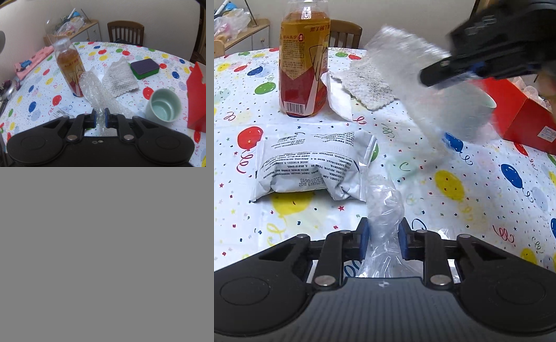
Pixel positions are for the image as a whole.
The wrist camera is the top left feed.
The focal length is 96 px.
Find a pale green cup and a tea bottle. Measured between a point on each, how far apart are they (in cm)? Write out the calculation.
Pale green cup: at (163, 104), depth: about 22.2 cm
Tea bottle: at (69, 68), depth: about 23.0 cm
Gap in the image plane: about 27.0 cm
Depth gap = 23.0 - 22.2 = 0.8 cm
Distance = sqrt(gap in the image plane^2 + depth gap^2) = sqrt(27.0^2 + 0.8^2) = 27.0 cm
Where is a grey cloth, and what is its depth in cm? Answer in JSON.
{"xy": [119, 78], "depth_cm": 29.7}
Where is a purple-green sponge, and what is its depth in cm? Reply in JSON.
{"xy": [144, 68], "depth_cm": 32.0}
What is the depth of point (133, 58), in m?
0.41
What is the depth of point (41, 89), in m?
0.37
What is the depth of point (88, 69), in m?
0.40
